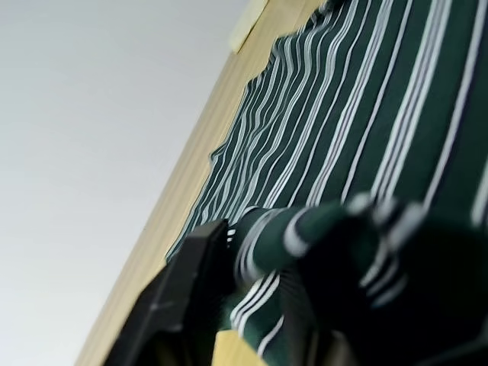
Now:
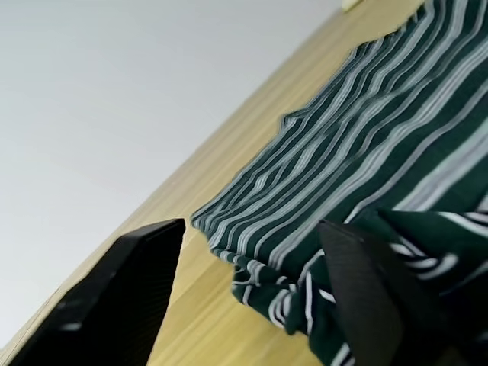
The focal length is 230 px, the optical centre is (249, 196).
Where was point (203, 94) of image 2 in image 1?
[130, 152]
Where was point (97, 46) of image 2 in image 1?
[6, 145]
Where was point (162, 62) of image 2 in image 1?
[76, 137]
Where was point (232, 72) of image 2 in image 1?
[150, 124]
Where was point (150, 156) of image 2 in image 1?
[97, 228]
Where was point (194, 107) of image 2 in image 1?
[125, 166]
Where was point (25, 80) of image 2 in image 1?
out of view
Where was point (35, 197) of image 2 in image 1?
out of view
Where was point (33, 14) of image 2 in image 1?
out of view
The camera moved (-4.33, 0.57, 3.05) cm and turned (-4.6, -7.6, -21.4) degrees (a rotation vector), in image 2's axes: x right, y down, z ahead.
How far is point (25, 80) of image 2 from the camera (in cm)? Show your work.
In image 1: out of view, so can't triangulate
Depth by eye ≈ 45.9 cm
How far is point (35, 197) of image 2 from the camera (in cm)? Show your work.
In image 1: out of view, so can't triangulate
Depth by eye ≈ 52.6 cm
